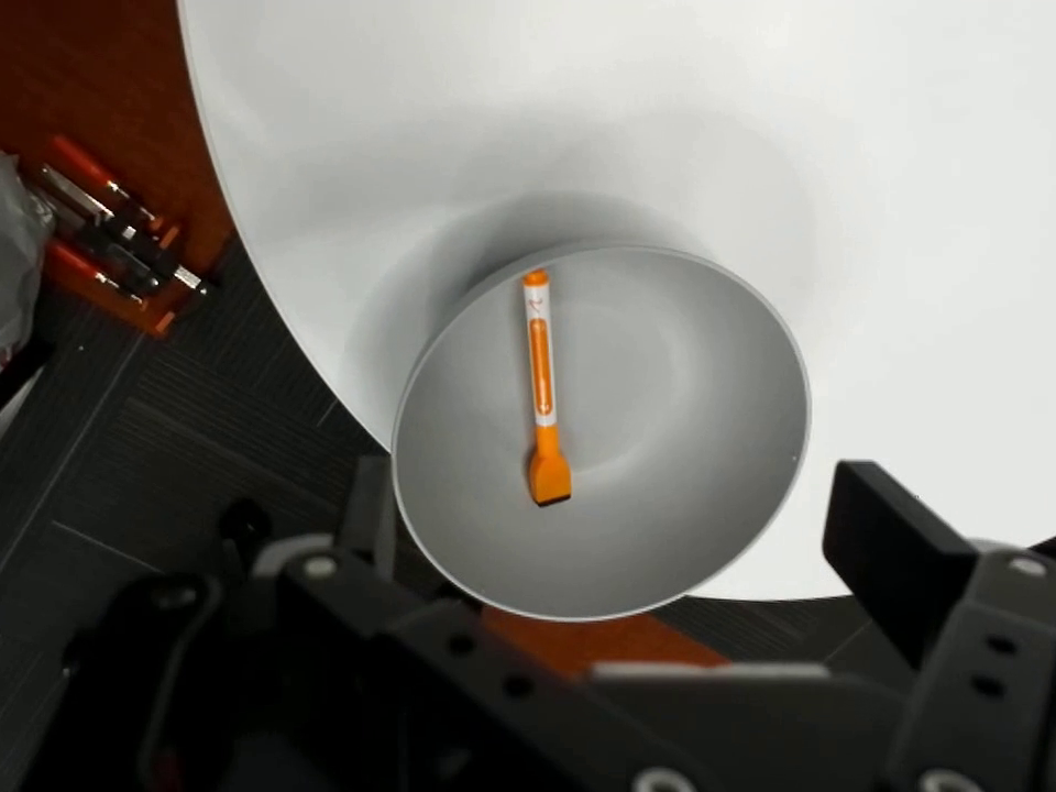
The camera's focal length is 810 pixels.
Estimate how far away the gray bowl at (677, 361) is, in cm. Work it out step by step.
Actual span ~ 16.6 cm
Edge pixels: (600, 248), (600, 618)
Span in the image = 618 - 248 = 370 px
Distance = focal length * actual span / span in the image = 810 * 16.6 / 370 = 36.3 cm
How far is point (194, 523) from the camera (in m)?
1.257
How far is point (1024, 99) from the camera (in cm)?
35.0
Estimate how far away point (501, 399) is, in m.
0.373
